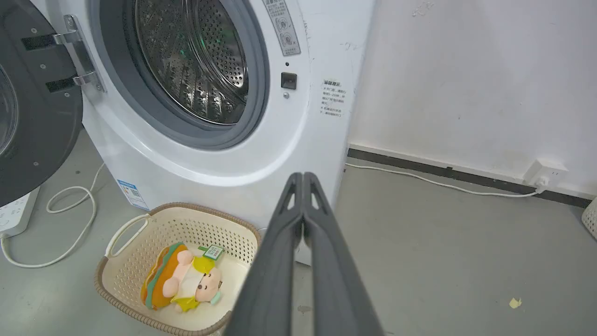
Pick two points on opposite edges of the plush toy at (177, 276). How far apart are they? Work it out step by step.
Real size ≈ 15.3 cm
Edges: (148, 274), (220, 279)
Size in the image = √((220 − 148)² + (279 − 274)²) = 72 px
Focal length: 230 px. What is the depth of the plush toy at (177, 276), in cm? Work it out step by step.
Distance from the camera = focal length × real size / size in the image = 230 × 15.3 / 72 = 48.9 cm
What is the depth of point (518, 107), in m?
0.676
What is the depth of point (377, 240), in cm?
67.7
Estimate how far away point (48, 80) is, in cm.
37.9
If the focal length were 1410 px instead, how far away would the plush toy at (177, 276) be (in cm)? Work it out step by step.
Distance from the camera = focal length × real size / size in the image = 1410 × 15.3 / 72 = 299.6 cm
